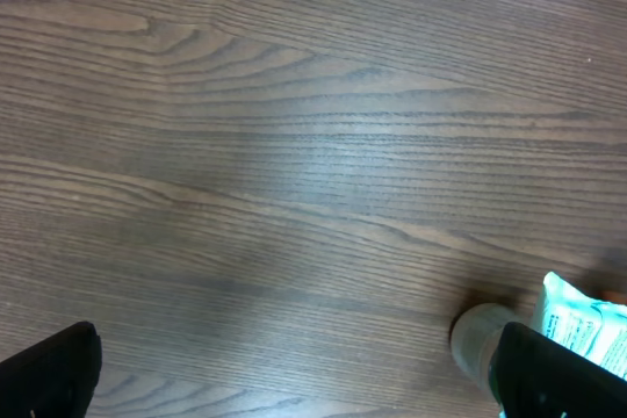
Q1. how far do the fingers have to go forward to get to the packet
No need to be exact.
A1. 10 cm

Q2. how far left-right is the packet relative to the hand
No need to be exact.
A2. right: 18 cm

